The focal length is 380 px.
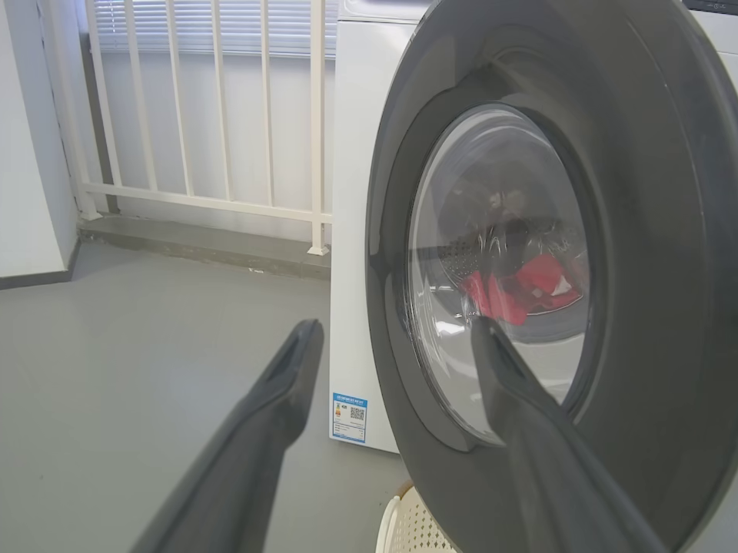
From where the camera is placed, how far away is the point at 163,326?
1.106m

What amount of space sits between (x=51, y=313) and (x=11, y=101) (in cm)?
68.4

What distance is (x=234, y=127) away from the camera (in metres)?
1.317

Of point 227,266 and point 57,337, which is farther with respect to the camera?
point 227,266

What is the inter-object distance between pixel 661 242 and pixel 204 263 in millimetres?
1572

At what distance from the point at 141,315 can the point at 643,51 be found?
51.82 inches

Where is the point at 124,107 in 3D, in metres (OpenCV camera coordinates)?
(-0.894, -0.621, 1.397)

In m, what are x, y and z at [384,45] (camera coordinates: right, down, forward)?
(0.019, -0.280, 0.447)

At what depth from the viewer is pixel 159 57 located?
1273mm

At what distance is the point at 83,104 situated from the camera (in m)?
1.427

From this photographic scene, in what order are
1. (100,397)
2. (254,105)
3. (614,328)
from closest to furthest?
1. (614,328)
2. (100,397)
3. (254,105)

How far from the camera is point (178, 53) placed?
1.250m

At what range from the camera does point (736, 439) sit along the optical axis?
11.3cm

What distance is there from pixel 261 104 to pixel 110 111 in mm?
632

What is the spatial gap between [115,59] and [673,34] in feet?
5.588

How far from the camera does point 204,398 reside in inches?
32.99

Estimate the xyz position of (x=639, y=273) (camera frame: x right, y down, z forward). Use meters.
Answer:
(0.107, -0.001, 0.142)

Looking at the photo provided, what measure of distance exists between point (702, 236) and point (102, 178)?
1910mm

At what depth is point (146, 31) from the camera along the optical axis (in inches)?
49.06

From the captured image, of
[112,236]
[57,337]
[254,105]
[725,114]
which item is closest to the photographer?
[725,114]

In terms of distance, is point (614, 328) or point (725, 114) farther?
point (614, 328)

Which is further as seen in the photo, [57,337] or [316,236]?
[316,236]

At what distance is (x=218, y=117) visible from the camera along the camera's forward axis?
1.312 meters
